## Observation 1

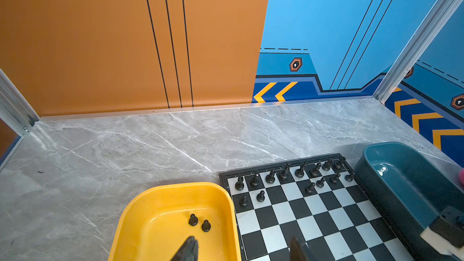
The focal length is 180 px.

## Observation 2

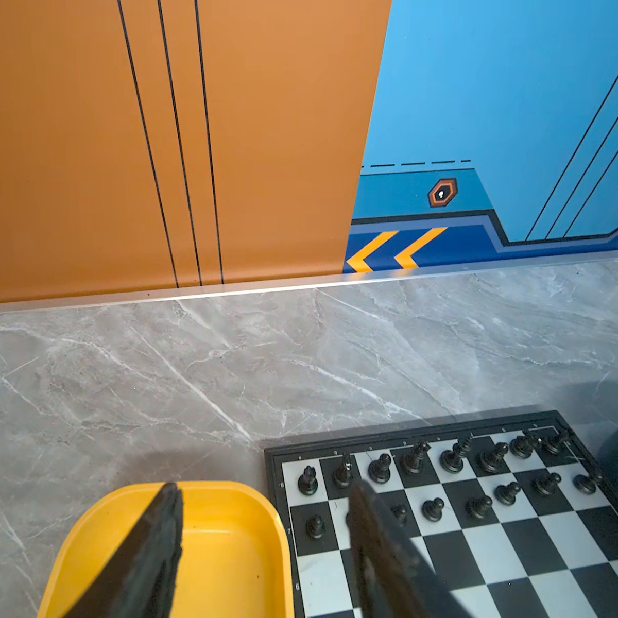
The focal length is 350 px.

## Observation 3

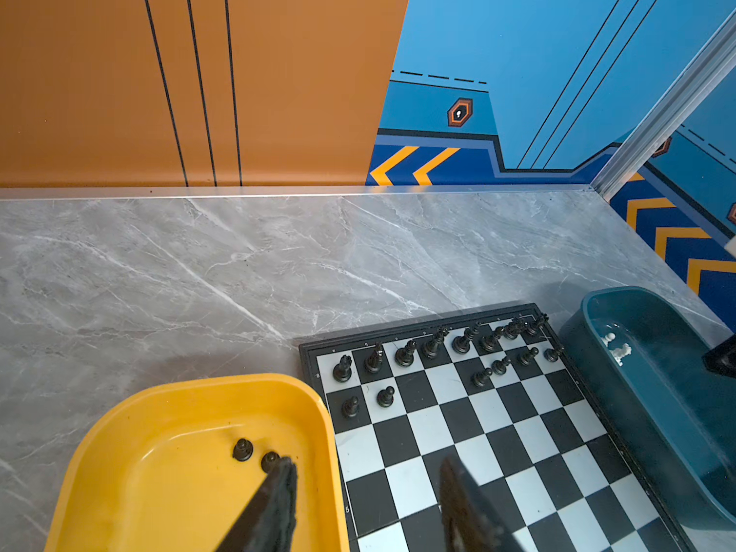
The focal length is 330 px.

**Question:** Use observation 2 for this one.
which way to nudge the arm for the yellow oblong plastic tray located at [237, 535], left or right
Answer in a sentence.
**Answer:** Relative to my fingers, the yellow oblong plastic tray located at [237, 535] is on my left.

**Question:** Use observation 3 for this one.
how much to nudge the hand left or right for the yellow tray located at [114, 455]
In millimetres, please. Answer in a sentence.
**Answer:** The side offset from the fingertips to the yellow tray located at [114, 455] works out to 177 millimetres left.

